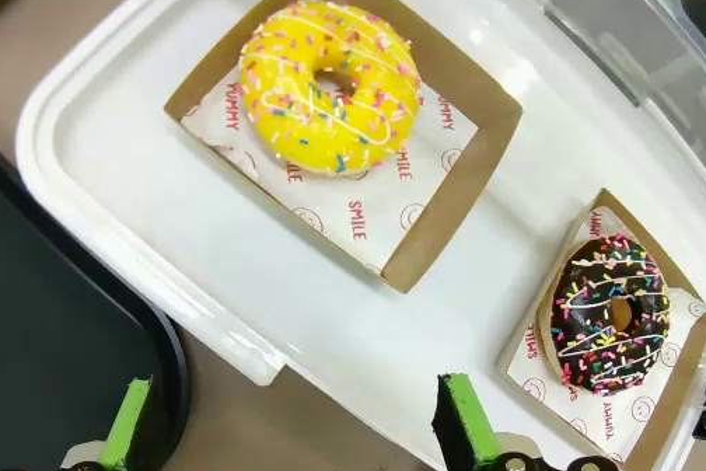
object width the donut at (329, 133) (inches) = 3.5
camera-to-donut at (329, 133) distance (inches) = 9.1
